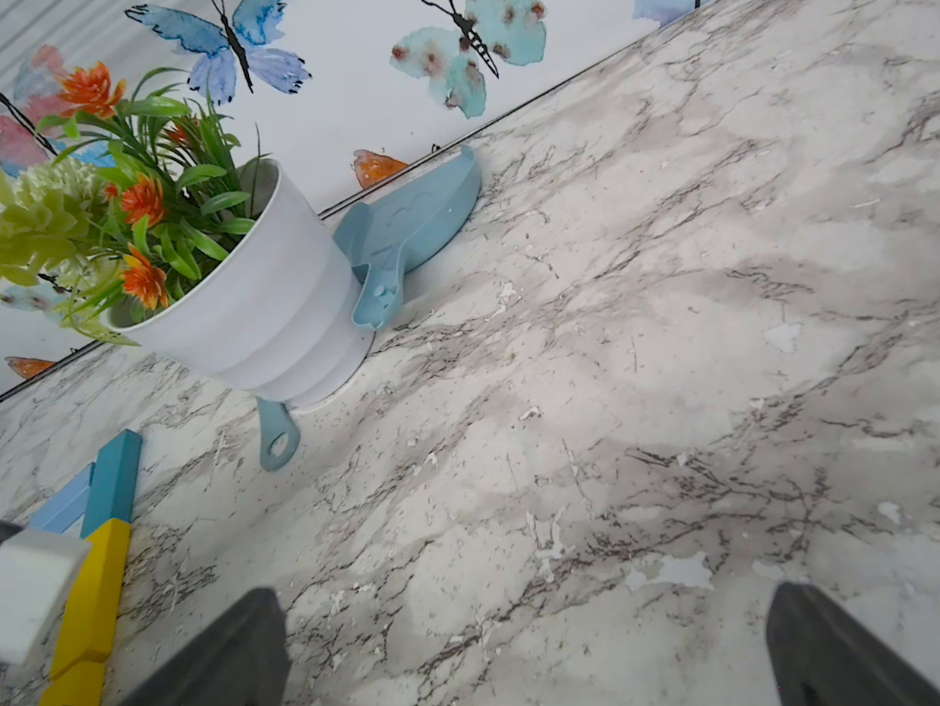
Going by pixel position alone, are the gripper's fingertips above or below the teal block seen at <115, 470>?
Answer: The gripper's fingertips appear below the teal block seen at <115, 470> in the picture.
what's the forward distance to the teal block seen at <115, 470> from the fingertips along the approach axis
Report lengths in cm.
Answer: Something like 24.3 centimeters.
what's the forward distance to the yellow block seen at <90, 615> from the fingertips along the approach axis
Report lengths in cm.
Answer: Something like 14.1 centimeters.
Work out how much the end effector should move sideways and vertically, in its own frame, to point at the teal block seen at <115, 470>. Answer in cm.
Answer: In the tool frame, pointing the fingers straight at the teal block seen at <115, 470> calls for a shift of 31.4 centimeters left and 18.0 centimeters down.
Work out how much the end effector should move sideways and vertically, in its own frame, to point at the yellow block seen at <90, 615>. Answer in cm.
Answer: Move the gripper 26.2 centimeters left and 19.7 centimeters down.
